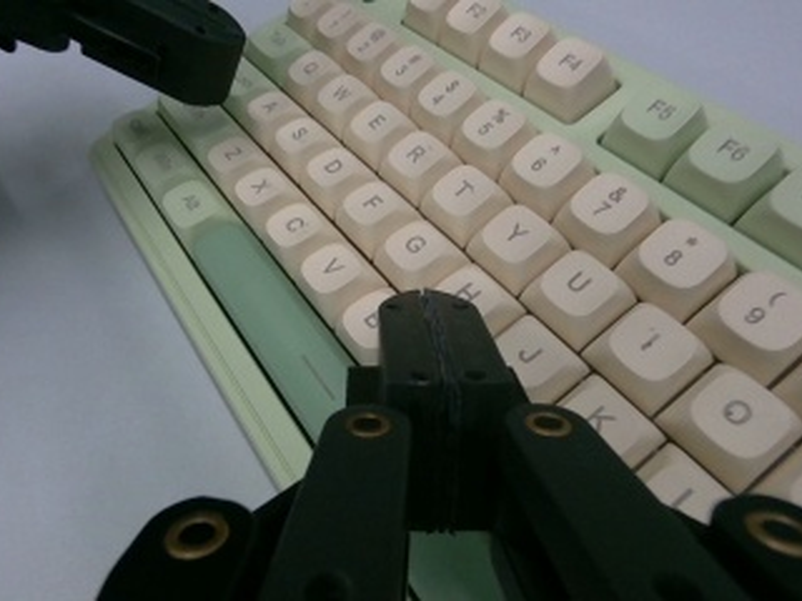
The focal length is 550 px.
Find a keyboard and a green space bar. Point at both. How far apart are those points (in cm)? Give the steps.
Keyboard: at (437, 148), depth ≈ 14.6 cm
Green space bar: at (299, 354), depth ≈ 12.5 cm
Offset across the image ≈ 6.3 cm
Depth offset = 14.6 - 12.5 = 2.1 cm
Distance = sqrt(offset across the image^2 + depth offset^2) = sqrt(6.3^2 + 2.1^2) = 6.6 cm
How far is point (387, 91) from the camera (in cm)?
16.5
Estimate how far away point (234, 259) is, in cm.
14.5
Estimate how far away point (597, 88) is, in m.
0.14
